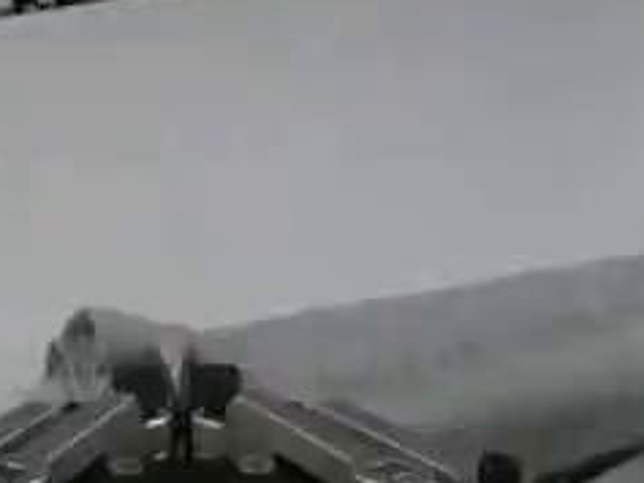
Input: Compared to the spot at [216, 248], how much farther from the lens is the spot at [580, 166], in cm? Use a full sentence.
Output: Taking the spot at [216, 248] as the reference, the spot at [580, 166] is farther away by 5.8 centimetres.
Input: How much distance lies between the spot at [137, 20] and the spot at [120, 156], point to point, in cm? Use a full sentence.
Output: The straight-line distance between the spot at [137, 20] and the spot at [120, 156] is 17.3 centimetres.
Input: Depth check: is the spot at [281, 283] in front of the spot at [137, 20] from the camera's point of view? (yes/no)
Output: Yes.
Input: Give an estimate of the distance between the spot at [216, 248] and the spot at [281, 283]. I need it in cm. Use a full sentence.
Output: The distance separating the spot at [216, 248] and the spot at [281, 283] is roughly 3.1 centimetres.
